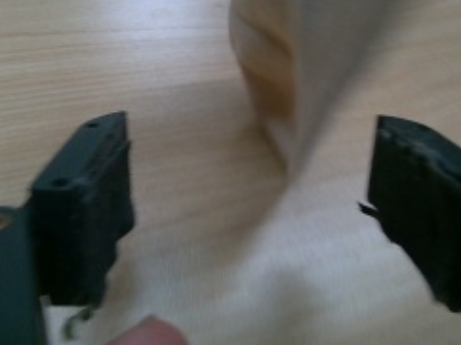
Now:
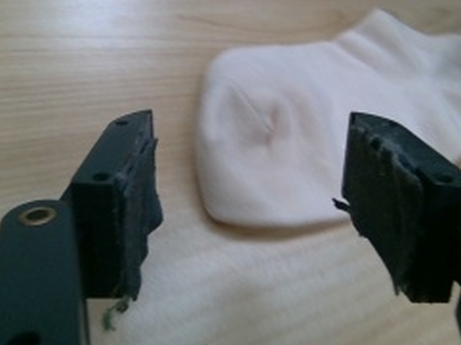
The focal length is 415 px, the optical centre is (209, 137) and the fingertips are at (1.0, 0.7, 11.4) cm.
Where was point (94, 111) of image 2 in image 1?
[131, 99]
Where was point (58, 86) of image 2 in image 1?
[100, 77]
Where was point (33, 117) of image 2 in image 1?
[77, 106]
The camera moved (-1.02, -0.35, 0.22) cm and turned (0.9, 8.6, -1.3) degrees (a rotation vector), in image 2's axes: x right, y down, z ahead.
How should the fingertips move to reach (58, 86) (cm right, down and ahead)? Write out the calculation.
Same point in image 1: (100, 77)
Lens distortion: small
Without the rotation = (100, 77) rotated by (-0.9, -8.6, 1.3) degrees = (32, 77)
Parallax in x = 32 − 58 = -26 px
Pixels from centre = 32 − 209 = -177 px
Depth = (focal length × move right − pixels from centre × move ahead) / parallax = (415 × (-1.02) − (-177) × 0.22) / (-26) = (-423.3 − (-38.94)) / (-26) = -384.36 / (-26) = 14.8 cm
Right of the camera = (x − centre x) × depth / focal length = (58 − 209) × 14.8 / 415 = -5.4 cm
Down from the camera = (y − centre y) × depth / focal length = (86 − 137) × 14.8 / 415 = -1.8 cm
Offset = (right, down, depth) − fingertips = (-5.4, -1.8, 14.8) − (1.0, 0.7, 11.4) = (-6.4, -2.5, 3.4) cm
Between the fingers? no
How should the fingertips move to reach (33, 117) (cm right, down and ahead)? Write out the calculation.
Same point in image 1: (77, 106)
Lens distortion: small
Without the rotation = (77, 106) rotated by (-0.9, -8.6, 1.3) degrees = (5, 107)
Parallax in x = 5 − 33 = -28 px
Pixels from centre = 5 − 209 = -204 px
Depth = (focal length × move right − pixels from centre × move ahead) / parallax = (415 × (-1.02) − (-204) × 0.22) / (-28) = (-423.3 − (-44.88)) / (-28) = -378.42 / (-28) = 13.5 cm
Right of the camera = (x − centre x) × depth / focal length = (33 − 209) × 13.5 / 415 = -5.7 cm
Down from the camera = (y − centre y) × depth / focal length = (117 − 137) × 13.5 / 415 = -0.7 cm
Offset = (right, down, depth) − fingertips = (-5.7, -0.7, 13.5) − (1.0, 0.7, 11.4) = (-6.7, -1.4, 2.1) cm
Between the fingers? no
